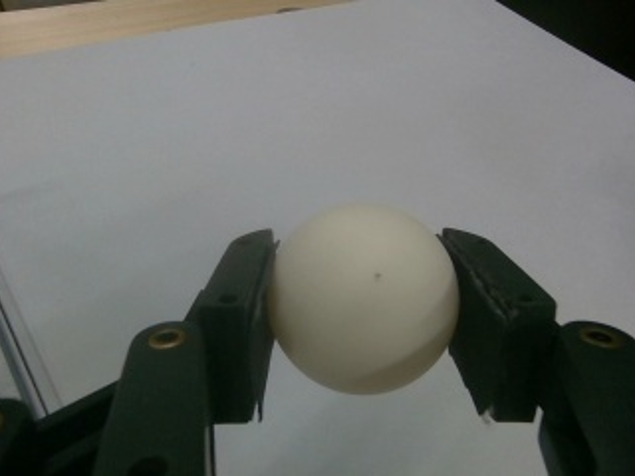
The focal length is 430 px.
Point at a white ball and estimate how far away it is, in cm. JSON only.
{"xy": [364, 292], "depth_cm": 7.0}
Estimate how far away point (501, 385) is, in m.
0.06
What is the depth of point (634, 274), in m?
0.27
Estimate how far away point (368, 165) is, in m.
0.28
